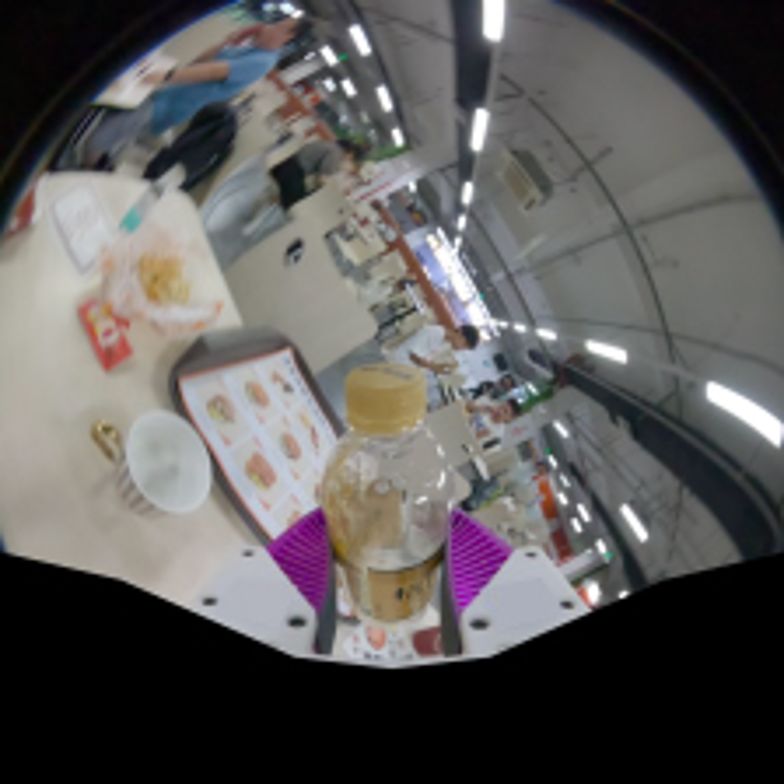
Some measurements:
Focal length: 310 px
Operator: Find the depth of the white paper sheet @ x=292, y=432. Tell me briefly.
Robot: The white paper sheet @ x=292, y=432 is at a depth of 42.3 cm.
